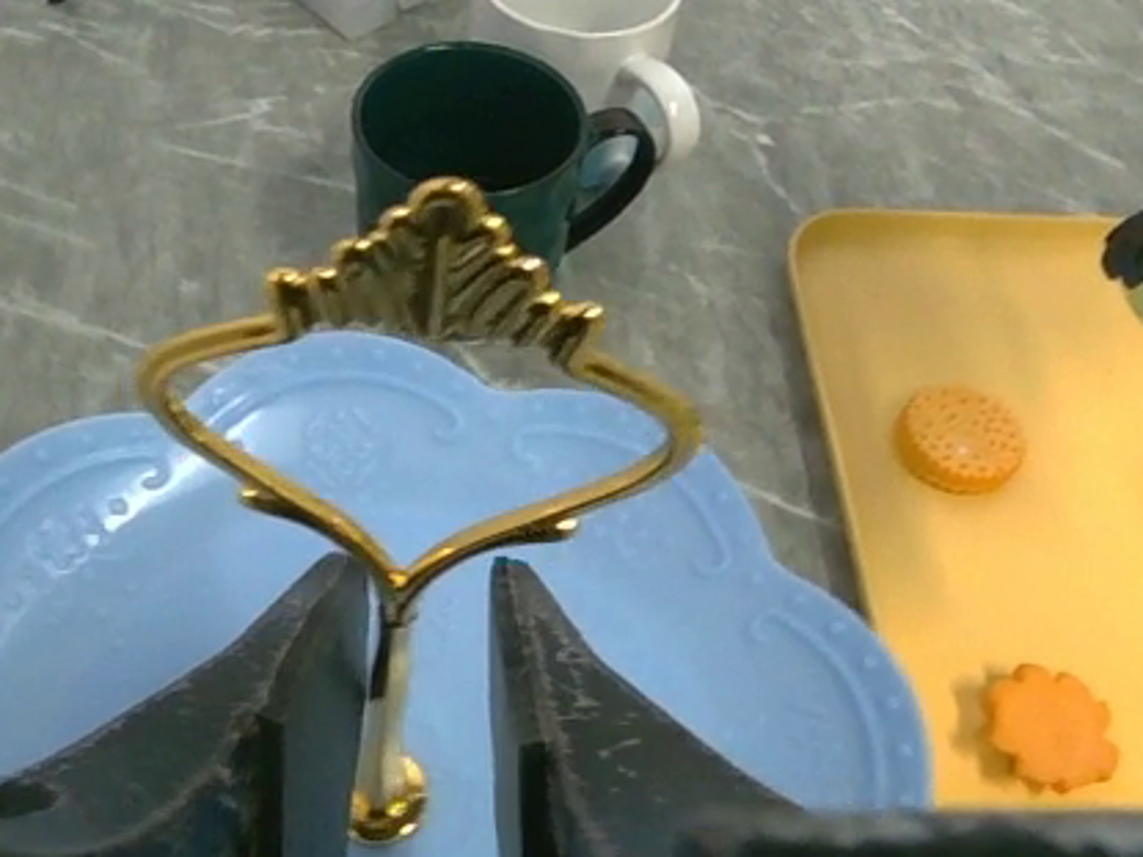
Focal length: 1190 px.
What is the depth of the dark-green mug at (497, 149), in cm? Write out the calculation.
Physical span ≈ 12.3 cm
Edge pixels: (352, 122), (645, 178)
Span in the image = sqrt((645 - 352)^2 + (178 - 122)^2) = 298 px
Distance from the camera = focal length * physical span / span in the image = 1190 * 12.3 / 298 = 49.1 cm
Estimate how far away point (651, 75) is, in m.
0.475
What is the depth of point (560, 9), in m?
0.534
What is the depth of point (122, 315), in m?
0.488
